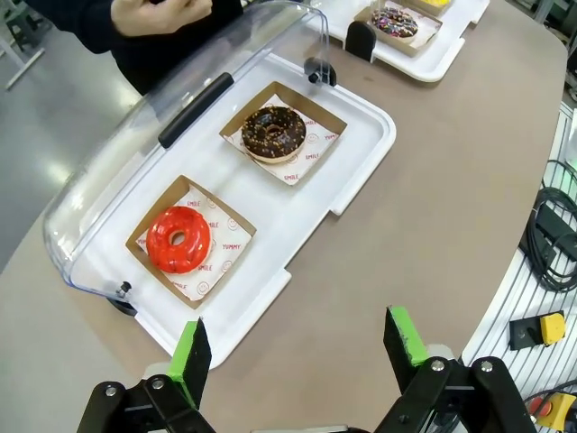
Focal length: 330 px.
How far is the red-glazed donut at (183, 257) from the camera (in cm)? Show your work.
Real size: about 9.0 cm
Opposite edges: (163, 271), (194, 210)
Size in pixels = sqrt((194 - 163)^2 + (271 - 210)^2) = 68 px
Distance from the camera = focal length * real size / size in pixels = 330 * 9.0 / 68 = 43.7 cm
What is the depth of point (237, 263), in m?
0.426
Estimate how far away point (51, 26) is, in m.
2.137
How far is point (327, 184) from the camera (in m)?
0.451
